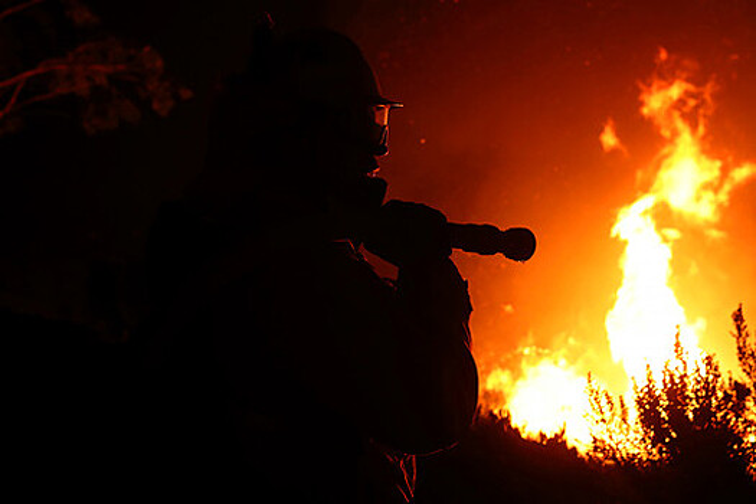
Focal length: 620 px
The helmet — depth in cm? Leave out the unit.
121.5
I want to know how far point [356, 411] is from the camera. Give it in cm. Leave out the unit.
95.8
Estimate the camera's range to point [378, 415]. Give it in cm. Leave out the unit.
95.4
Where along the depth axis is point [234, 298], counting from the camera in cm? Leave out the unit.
100.5
